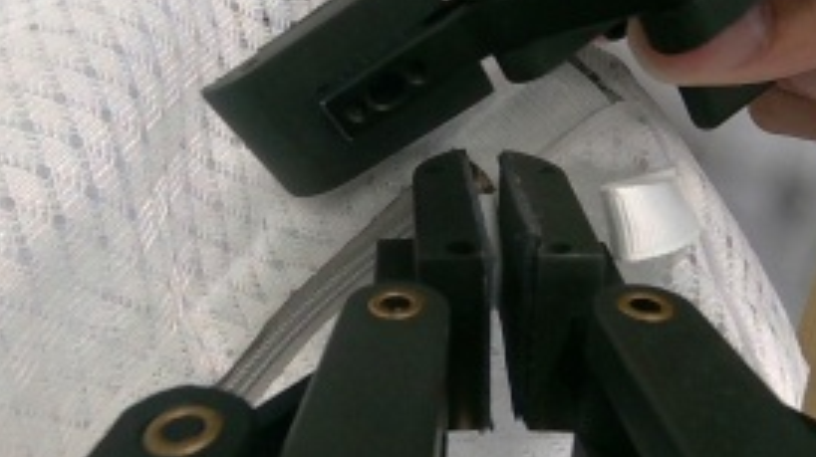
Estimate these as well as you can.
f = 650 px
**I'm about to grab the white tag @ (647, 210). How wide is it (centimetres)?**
1.5 cm

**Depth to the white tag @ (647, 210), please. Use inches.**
4.9 in

